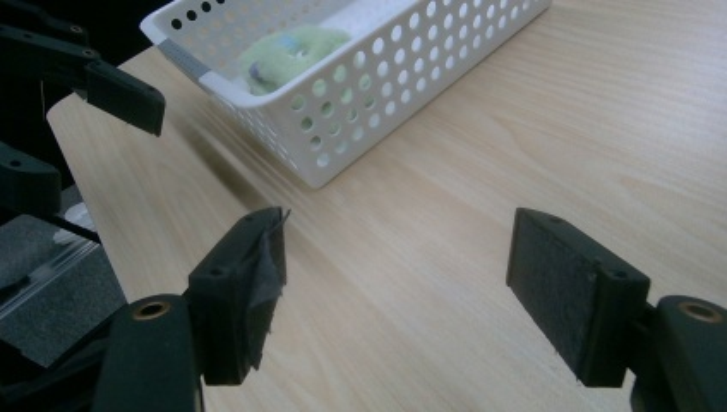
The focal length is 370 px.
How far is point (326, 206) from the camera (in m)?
0.24
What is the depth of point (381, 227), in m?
0.22
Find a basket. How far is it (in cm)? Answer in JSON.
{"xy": [420, 42], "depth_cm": 23.9}
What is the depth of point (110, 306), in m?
0.98
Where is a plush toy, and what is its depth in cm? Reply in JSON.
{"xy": [287, 52], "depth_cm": 27.5}
